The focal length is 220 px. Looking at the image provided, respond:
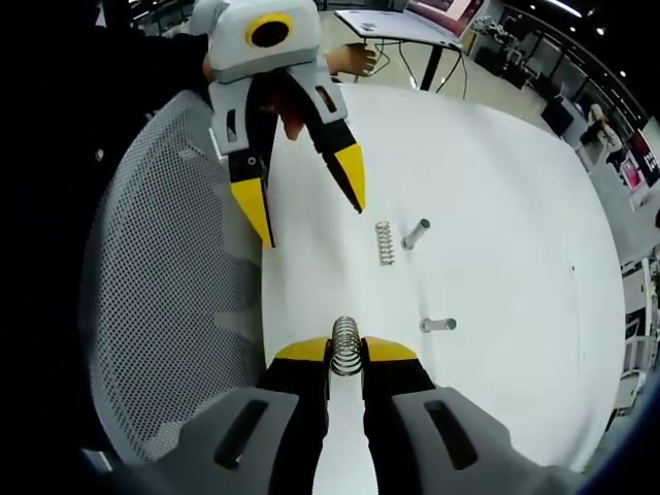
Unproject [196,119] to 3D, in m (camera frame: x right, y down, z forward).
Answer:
(-0.163, -0.144, 0.181)

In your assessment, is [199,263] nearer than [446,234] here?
Yes

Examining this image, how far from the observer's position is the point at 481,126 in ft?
1.269

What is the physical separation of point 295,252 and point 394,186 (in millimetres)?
165

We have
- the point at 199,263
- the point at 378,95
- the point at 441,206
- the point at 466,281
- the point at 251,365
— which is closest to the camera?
the point at 199,263

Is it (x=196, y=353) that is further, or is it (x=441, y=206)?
(x=441, y=206)

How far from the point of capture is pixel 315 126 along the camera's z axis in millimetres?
143

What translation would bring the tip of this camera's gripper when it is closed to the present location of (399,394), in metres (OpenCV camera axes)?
(0.016, -0.013, -0.068)

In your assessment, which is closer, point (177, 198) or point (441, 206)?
point (177, 198)

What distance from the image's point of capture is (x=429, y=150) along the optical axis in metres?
0.332

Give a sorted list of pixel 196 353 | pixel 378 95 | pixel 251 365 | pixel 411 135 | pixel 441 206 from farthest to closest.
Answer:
1. pixel 378 95
2. pixel 411 135
3. pixel 441 206
4. pixel 251 365
5. pixel 196 353

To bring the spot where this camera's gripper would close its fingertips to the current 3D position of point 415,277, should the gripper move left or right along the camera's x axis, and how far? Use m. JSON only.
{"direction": "right", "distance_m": 0.087}

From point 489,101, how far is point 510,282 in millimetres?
2933

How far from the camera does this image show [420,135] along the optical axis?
13.60 inches

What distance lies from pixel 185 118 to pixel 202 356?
0.831 feet

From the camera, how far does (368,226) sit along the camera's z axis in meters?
0.271

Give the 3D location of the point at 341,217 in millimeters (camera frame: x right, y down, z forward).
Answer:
(4, -35, 274)

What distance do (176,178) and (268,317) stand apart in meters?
0.180

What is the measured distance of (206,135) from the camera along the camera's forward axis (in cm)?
20.5

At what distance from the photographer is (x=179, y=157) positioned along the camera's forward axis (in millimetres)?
170

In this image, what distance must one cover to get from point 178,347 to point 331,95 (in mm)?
255

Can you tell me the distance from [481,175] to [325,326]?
35.7cm

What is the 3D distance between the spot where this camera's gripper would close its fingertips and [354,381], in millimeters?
114

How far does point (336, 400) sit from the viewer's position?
19.2cm

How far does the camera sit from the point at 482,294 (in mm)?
239

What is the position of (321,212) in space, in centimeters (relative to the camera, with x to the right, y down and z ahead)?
(-2.2, -4.0, 27.6)

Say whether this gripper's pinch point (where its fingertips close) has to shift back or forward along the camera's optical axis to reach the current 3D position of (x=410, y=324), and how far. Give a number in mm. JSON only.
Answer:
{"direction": "forward", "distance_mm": 100}
